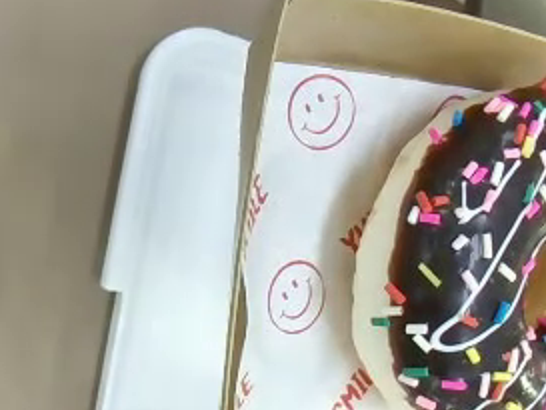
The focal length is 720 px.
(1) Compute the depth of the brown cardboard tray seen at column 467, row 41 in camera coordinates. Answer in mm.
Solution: 179 mm
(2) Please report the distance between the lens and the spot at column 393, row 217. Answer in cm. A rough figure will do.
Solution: 17 cm
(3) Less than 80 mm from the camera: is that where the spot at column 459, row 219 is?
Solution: no
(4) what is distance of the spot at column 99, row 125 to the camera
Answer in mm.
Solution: 461 mm
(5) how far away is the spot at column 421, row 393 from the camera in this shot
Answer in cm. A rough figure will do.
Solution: 16 cm
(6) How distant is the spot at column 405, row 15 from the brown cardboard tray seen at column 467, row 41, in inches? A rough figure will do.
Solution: 1 in
